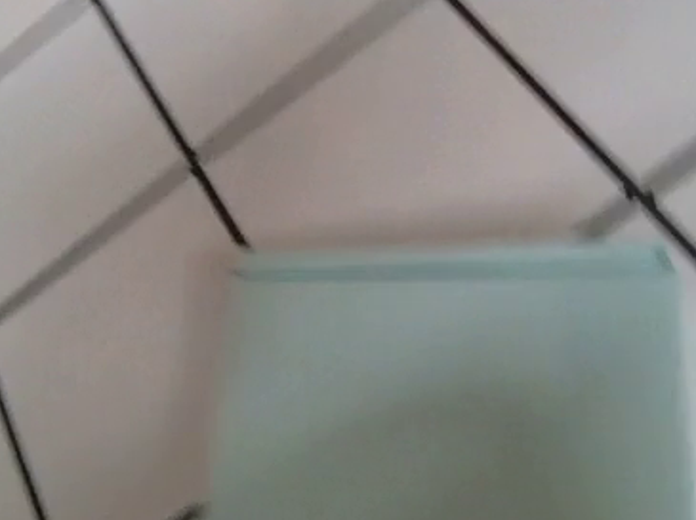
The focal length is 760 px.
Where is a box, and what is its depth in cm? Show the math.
Pixel: (450, 460)
Opposite edges: (212, 474), (691, 474)
Span in pixels = 691 - 212 = 479 px
Real span ≈ 12.7 cm
Depth = focal length × real span / span in pixels = 760 × 12.7 / 479 = 20.2 cm
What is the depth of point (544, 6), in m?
0.229
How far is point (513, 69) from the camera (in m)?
0.226
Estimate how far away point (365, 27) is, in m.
0.249
